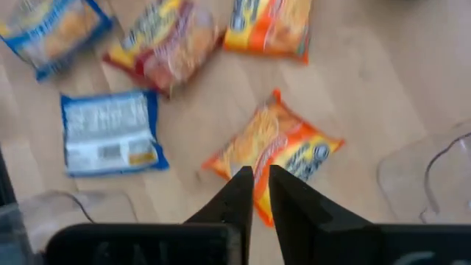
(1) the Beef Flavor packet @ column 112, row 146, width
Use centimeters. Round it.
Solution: 12 cm
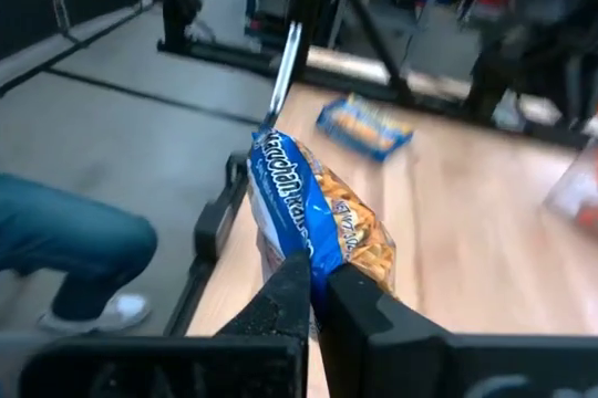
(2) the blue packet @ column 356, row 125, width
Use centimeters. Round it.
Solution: 14 cm
